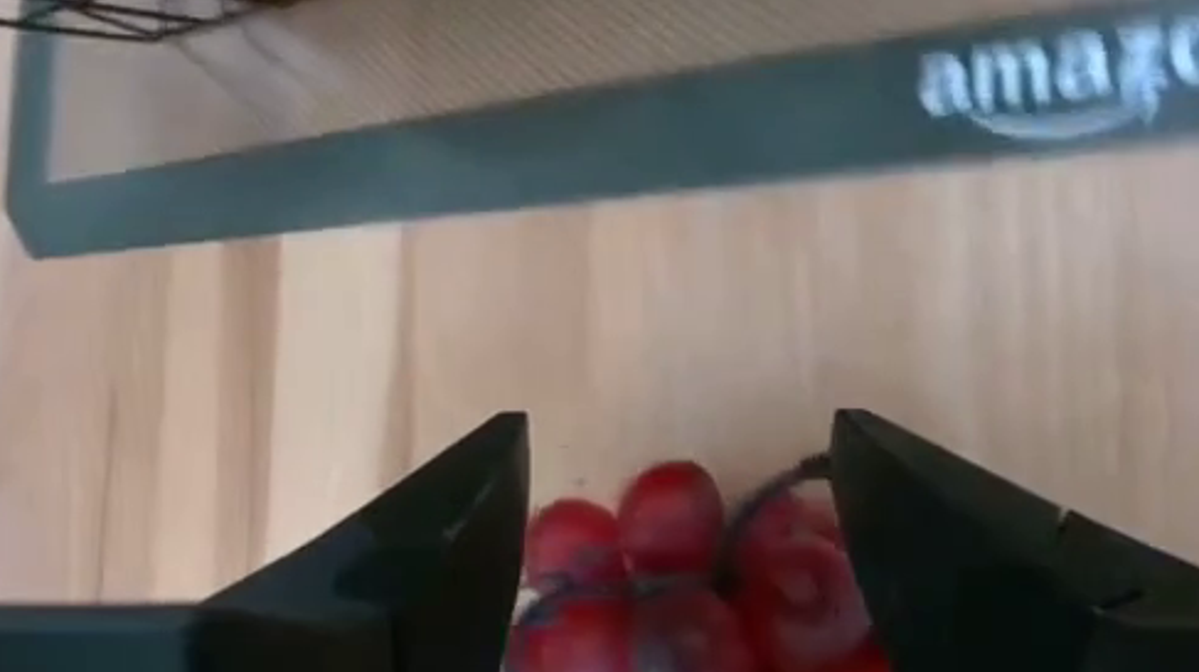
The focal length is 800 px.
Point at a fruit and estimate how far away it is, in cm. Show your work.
Pixel: (673, 505)
Edges: (670, 464), (670, 572)
Size in the image = 572 - 464 = 108 px
Actual size ≈ 1.7 cm
Distance from the camera = focal length · actual size / size in the image = 800 · 1.7 / 108 = 12.6 cm
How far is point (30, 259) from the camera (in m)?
0.269
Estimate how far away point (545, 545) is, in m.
0.131
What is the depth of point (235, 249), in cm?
21.9
